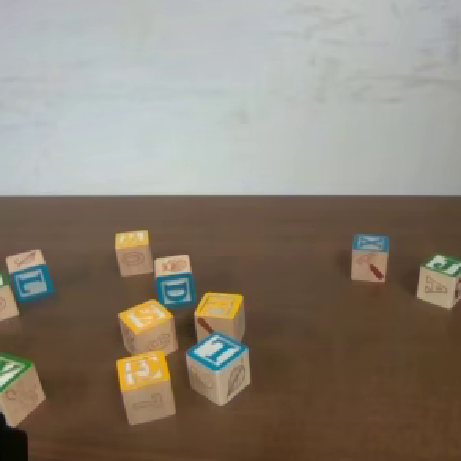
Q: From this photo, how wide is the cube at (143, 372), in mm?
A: About 30 mm.
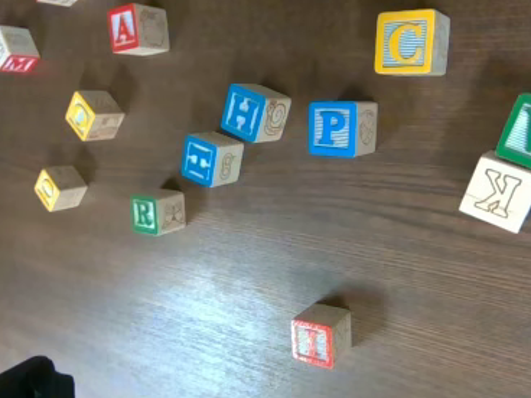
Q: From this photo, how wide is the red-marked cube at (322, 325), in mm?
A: About 40 mm.
